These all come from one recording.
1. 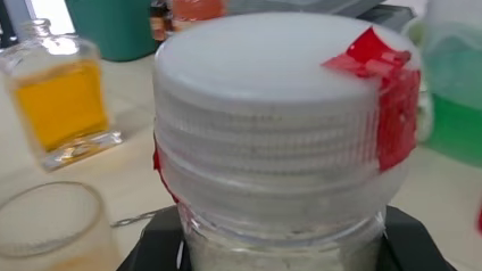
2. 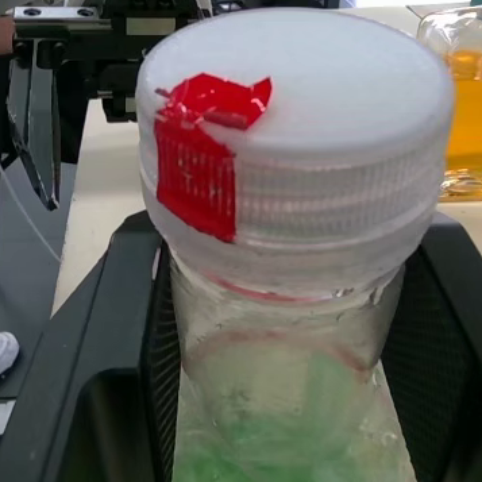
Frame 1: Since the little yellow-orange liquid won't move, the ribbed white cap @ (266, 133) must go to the left in the image to meet it.
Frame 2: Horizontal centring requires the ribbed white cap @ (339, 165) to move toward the left.
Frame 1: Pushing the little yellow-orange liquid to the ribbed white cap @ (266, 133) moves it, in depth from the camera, closer
